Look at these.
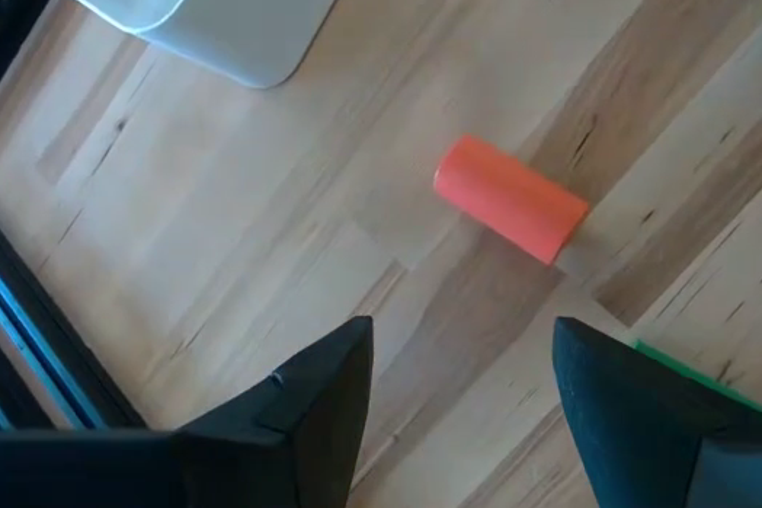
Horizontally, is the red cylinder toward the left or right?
right

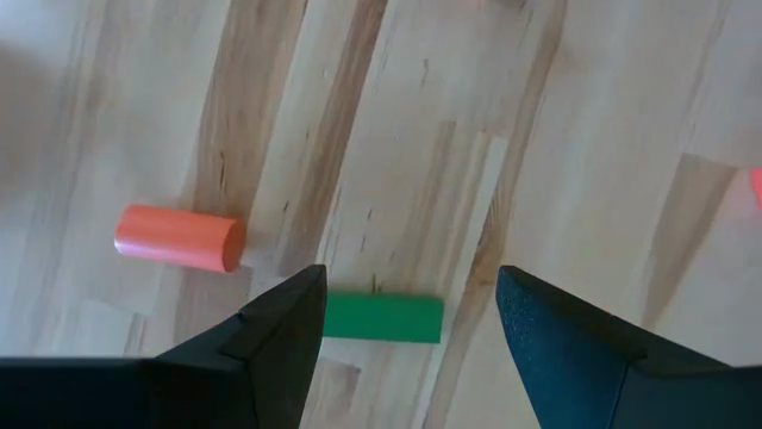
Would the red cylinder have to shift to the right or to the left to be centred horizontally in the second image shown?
right

